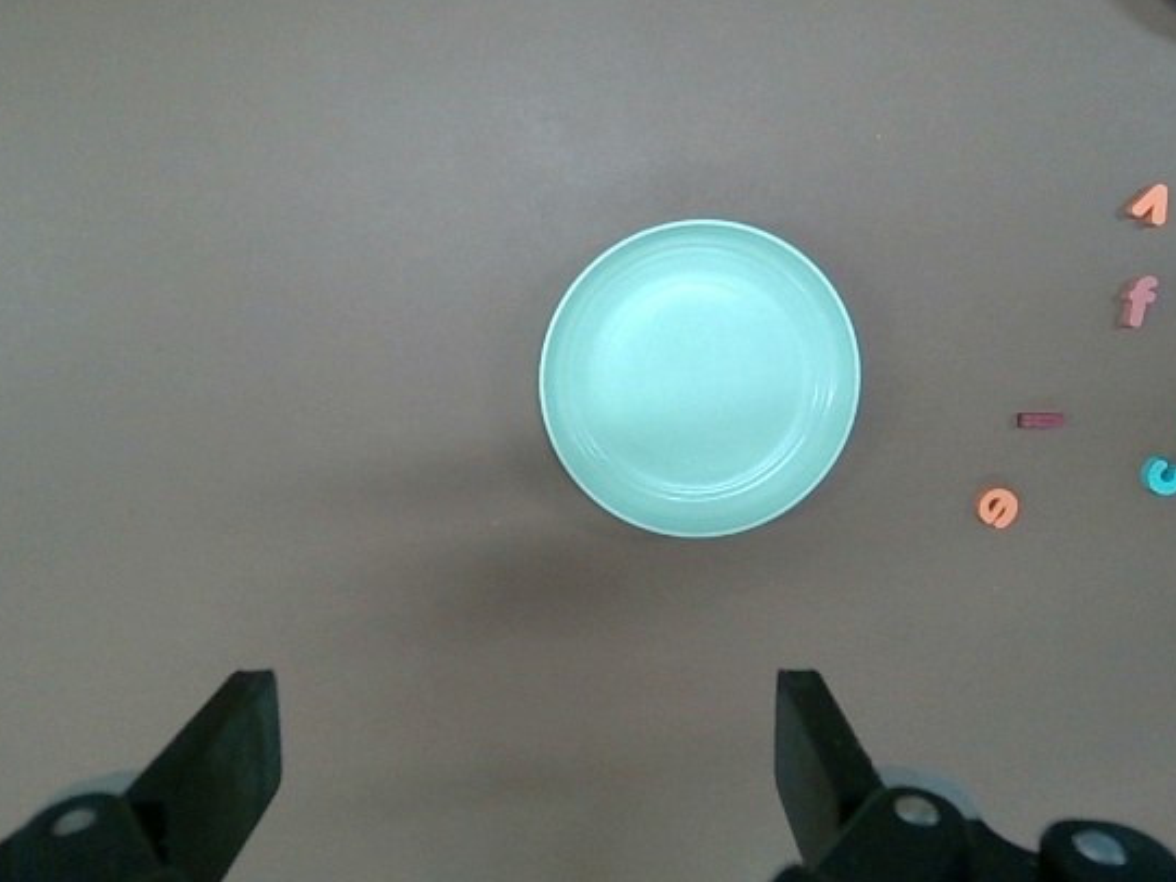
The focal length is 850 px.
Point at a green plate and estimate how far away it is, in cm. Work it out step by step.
Position in the image: (698, 381)
Endpoints: (540, 378), (859, 378)
Span in the image = 859 - 540 = 319 px
Real span ≈ 19.7 cm
Distance from the camera = focal length · real span / span in the image = 850 · 19.7 / 319 = 52.5 cm
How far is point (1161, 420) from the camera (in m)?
0.549
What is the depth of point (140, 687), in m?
0.562
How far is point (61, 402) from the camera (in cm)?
53.8
